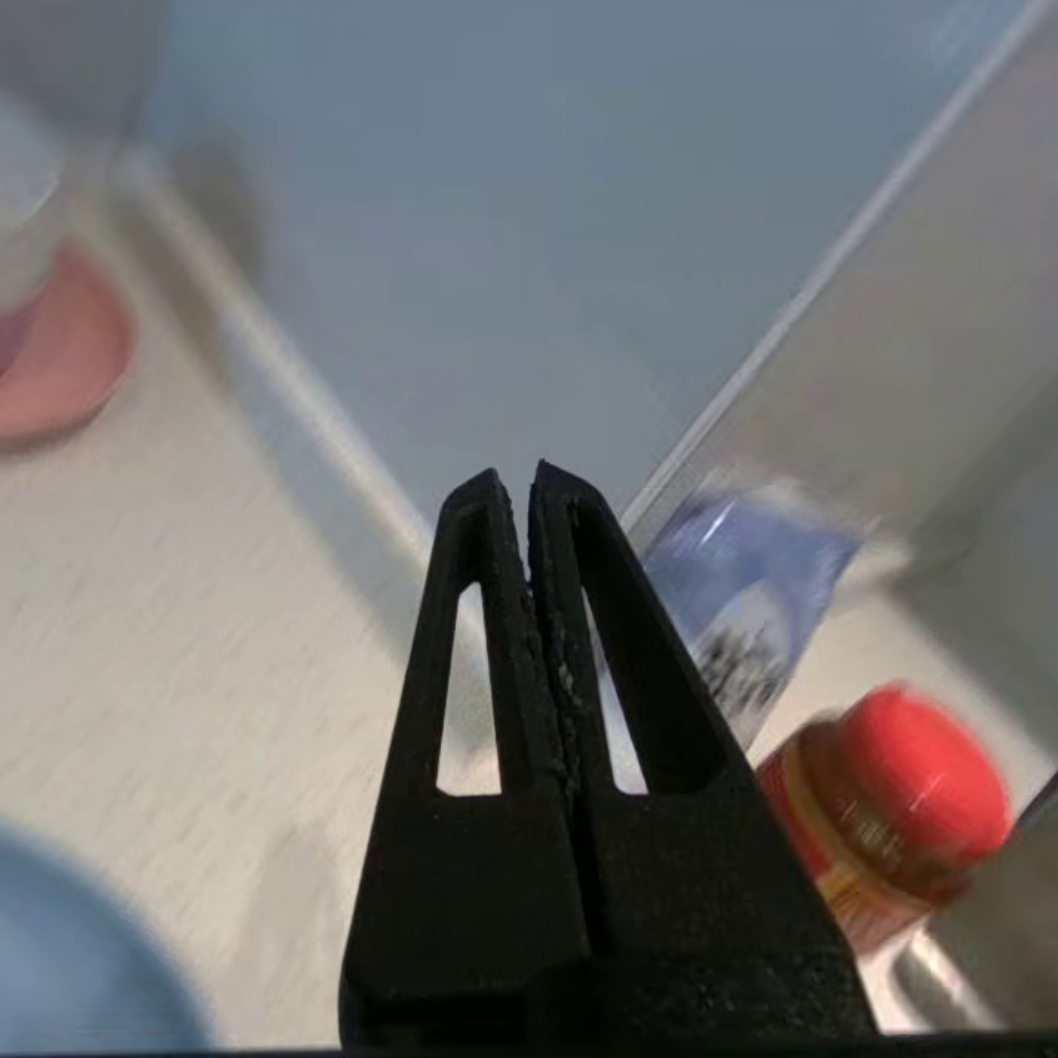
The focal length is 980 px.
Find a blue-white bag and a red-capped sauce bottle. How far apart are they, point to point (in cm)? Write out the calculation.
Blue-white bag: at (738, 597), depth ~ 40.5 cm
Red-capped sauce bottle: at (886, 806), depth ~ 36.8 cm
Offset in the image plane ~ 9.0 cm
Depth offset = 40.5 - 36.8 = 3.7 cm
Distance = sqrt(offset in the image plane**2 + depth offset**2) = sqrt(9.0**2 + 3.7**2) = 9.7 cm
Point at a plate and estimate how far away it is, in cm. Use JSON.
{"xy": [24, 911], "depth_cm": 28.3}
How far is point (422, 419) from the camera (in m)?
0.437
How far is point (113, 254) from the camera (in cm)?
58.4
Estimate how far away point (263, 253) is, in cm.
49.8
